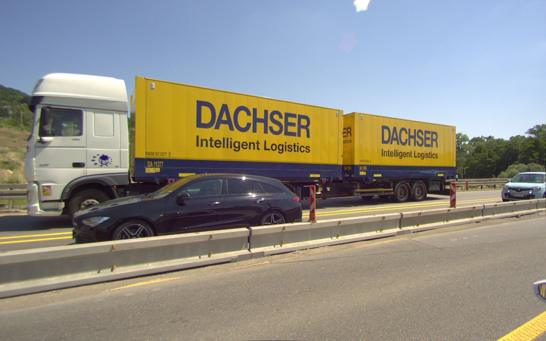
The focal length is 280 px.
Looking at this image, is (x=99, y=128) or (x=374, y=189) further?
(x=374, y=189)

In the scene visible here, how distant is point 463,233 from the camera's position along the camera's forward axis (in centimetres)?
680

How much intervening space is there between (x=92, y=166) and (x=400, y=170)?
12580mm

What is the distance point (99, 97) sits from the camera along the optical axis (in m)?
7.36

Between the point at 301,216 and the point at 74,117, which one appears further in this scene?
the point at 74,117

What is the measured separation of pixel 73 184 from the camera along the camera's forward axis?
23.5 ft

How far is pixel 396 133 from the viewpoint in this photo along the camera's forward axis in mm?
13463

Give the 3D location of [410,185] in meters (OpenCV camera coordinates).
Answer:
(6.91, 0.61, 14.27)

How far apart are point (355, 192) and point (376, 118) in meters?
3.51

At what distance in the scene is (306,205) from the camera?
217 inches

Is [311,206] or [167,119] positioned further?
[167,119]

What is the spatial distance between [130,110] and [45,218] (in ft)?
13.6

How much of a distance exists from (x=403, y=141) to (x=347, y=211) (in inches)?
227

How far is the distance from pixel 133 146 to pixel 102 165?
914mm

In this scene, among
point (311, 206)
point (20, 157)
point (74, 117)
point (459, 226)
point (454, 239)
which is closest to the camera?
point (311, 206)

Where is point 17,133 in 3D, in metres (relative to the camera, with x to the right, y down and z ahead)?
(-41.97, -6.20, 45.66)

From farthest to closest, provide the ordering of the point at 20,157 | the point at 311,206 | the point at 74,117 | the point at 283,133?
the point at 20,157 > the point at 283,133 > the point at 74,117 > the point at 311,206

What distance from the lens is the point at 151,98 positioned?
28.0 ft

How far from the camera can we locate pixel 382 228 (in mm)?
6507

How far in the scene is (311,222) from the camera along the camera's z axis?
17.9 feet

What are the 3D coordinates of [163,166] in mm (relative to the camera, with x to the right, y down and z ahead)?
(-3251, -164, 8161)

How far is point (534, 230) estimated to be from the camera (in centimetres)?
723

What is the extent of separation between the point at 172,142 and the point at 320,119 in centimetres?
576
